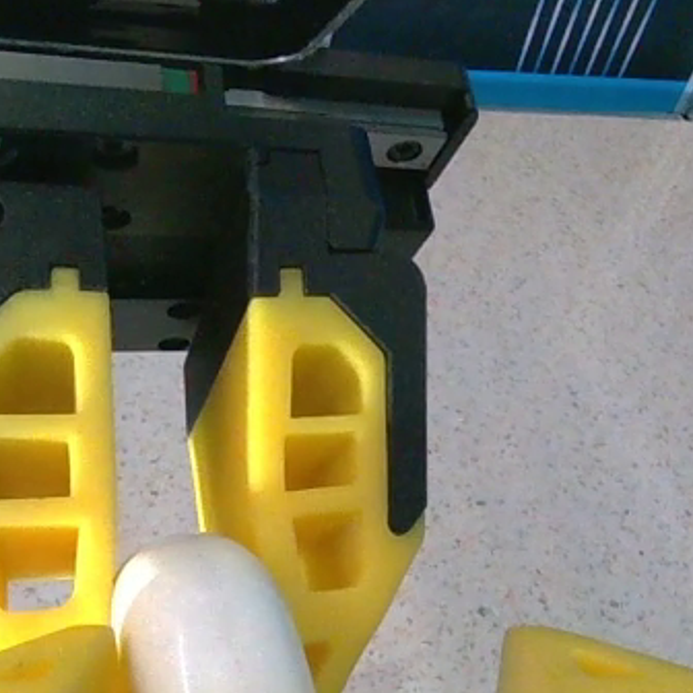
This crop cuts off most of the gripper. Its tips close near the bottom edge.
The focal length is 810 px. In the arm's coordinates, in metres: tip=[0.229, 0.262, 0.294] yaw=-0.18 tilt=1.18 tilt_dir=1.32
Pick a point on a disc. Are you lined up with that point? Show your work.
Disc: pixel (219, 691)
Where the gripper would land if it went straight down: (312, 667)
Gap right in the picture ≈ -0.011 m
Gap up in the picture ≈ -0.006 m
Picture right, in the arm's axes = (cos(yaw), sin(yaw)) = (cos(-0.18), sin(-0.18)) = (0.984, -0.179)
Picture up, in the arm's axes = (-sin(yaw), cos(yaw)) = (0.179, 0.984)
Move = gap right * picture right + gap up * picture up = -0.011 * (0.984, -0.179) + (-0.006) * (0.179, 0.984) = (-0.012, -0.004) m
Target = tip + move = (0.229, 0.262) + (-0.012, -0.004) = (0.217, 0.258) m
Length of the move = sqrt((-0.012)^2 + (-0.004)^2) = 0.013 m
Lined up (within 0.02 m)? 0.013 < 0.02, so yes
